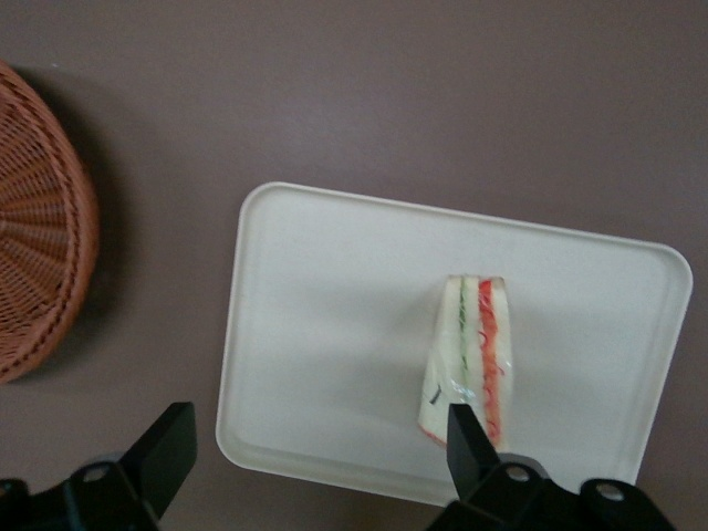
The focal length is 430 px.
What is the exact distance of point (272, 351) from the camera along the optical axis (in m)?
0.39

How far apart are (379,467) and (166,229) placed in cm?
29.3

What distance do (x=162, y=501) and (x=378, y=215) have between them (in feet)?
0.92

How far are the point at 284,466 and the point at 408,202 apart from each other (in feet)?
0.89

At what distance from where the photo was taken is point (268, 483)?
412 mm

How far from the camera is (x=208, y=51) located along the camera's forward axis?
35.9cm

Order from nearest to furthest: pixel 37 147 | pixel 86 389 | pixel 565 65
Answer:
pixel 565 65 < pixel 37 147 < pixel 86 389

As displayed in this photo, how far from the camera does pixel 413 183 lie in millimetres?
362

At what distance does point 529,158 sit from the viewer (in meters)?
0.35

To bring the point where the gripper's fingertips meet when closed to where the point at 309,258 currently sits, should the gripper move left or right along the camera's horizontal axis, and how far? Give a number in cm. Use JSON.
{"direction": "left", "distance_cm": 3.0}

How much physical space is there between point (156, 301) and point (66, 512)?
1.064 feet

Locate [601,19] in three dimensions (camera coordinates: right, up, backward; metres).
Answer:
(0.191, 0.197, -0.334)

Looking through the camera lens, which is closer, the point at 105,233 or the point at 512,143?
the point at 512,143

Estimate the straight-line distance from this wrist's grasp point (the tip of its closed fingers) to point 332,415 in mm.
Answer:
246

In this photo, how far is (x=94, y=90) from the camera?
36.9cm

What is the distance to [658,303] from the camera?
35.7 cm

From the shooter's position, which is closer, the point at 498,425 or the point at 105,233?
the point at 498,425

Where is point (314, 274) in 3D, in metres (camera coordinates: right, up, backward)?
(-0.037, -0.003, -0.378)

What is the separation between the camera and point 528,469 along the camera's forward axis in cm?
10.3

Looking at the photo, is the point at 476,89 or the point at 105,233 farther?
the point at 105,233

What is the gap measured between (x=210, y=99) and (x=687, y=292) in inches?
16.95

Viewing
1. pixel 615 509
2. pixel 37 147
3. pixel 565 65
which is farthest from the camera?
pixel 37 147

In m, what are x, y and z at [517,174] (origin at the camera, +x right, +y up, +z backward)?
(0.133, 0.080, -0.355)

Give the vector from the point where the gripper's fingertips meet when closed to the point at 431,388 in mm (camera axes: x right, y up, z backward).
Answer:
(78, -51, -213)

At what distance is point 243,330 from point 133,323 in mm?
106

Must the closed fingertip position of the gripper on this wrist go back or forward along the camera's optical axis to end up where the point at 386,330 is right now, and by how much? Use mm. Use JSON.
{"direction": "forward", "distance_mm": 217}

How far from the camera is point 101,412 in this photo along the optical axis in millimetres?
413
